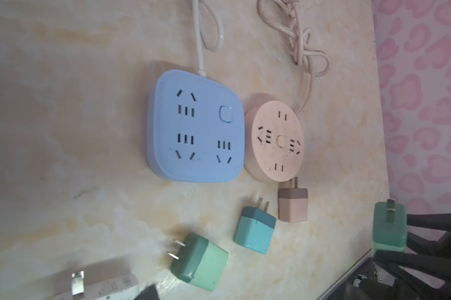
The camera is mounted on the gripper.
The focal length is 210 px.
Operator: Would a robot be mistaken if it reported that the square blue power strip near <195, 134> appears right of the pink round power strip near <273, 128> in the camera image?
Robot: yes
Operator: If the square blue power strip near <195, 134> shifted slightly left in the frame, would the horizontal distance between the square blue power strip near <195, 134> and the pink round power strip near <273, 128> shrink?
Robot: no
